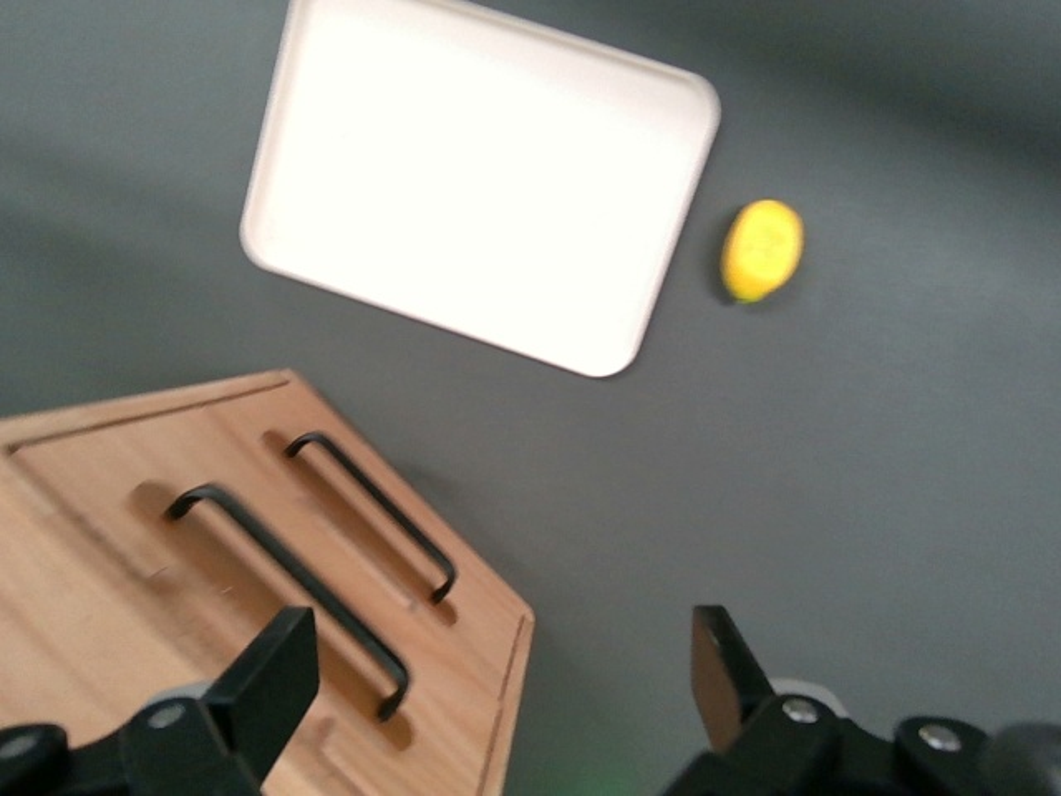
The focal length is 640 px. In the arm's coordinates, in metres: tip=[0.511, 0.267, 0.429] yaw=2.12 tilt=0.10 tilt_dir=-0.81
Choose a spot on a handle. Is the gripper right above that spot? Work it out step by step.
Handle: pixel (211, 493)
Spot straight below the gripper: (575, 384)
Gap right in the picture ≈ -0.185 m
Gap up in the picture ≈ -0.023 m
Picture right, in the arm's axes = (cos(yaw), sin(yaw)) = (cos(2.12), sin(2.12)) = (-0.522, 0.853)
Picture up, in the arm's axes = (-sin(yaw), cos(yaw)) = (-0.853, -0.522)
Move = gap right · picture right + gap up · picture up = -0.185 · (-0.522, 0.853) + (-0.023) · (-0.853, -0.522) = (0.116, -0.146) m
Goal = tip + move = (0.511, 0.267) + (0.116, -0.146) = (0.627, 0.121) m
Length of the move = √(0.116² + (-0.146)²) = 0.186 m
Lined up (within 0.02 m)? 0.186 ≥ 0.02, so no
